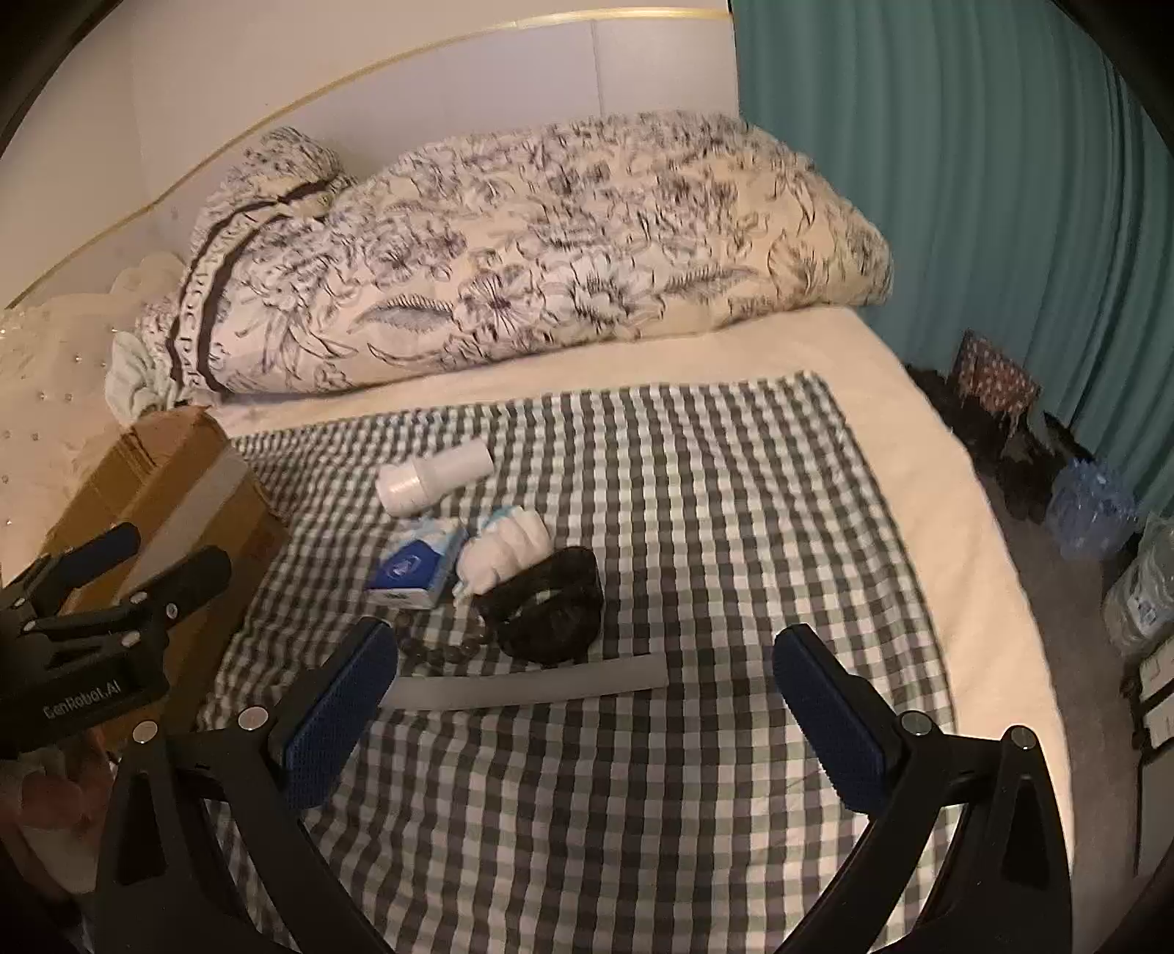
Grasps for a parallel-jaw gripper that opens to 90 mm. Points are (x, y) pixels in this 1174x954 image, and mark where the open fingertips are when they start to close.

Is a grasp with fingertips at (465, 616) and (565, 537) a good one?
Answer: Yes

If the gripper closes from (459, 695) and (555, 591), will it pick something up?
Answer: No

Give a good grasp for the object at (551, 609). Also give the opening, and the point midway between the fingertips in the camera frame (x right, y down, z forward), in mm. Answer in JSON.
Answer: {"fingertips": [[472, 629], [568, 542]], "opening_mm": 87, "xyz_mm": [-42, 59, 287]}

